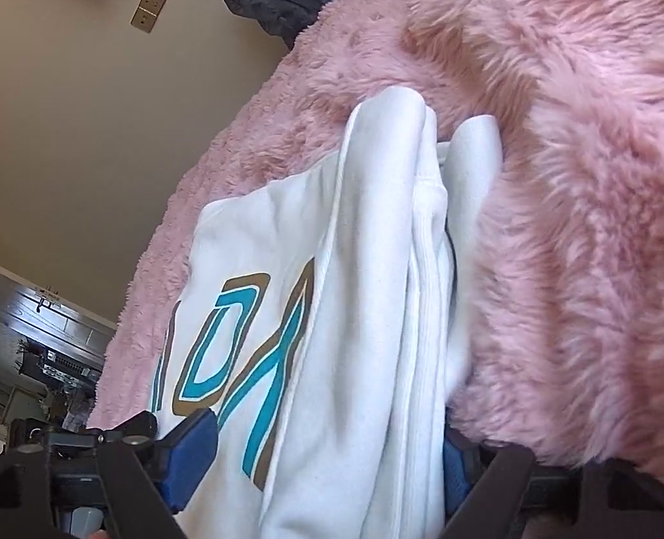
- What's the camera's distance to the spot at x=25, y=43? Use a full sentence.
- From the viewpoint of this photo, the spot at x=25, y=43 is 1.57 meters away.
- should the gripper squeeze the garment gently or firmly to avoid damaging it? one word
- Gently
- Depth reading at the blanket at pixel x=633, y=213? Use a full sentence.
- The range from the camera to the blanket at pixel x=633, y=213 is 0.09 meters.
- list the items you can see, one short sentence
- A folded white garment with teal and brown lettering, a fluffy pink blanket, two gripper jaws with blue pads, a wall plate and some dark fabric at the top.
- Would you say the shirt at pixel x=362, y=343 sits under 0.05 meters away from the camera? Yes or no?
- No
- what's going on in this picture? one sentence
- A gripper with blue pads is positioned around a folded piece of white clothing lying on a fluffy pink surface in a room.
- Please report the distance between the lens and the spot at x=77, y=328. Tell me briefly.
- The spot at x=77, y=328 is at a depth of 2.87 meters.
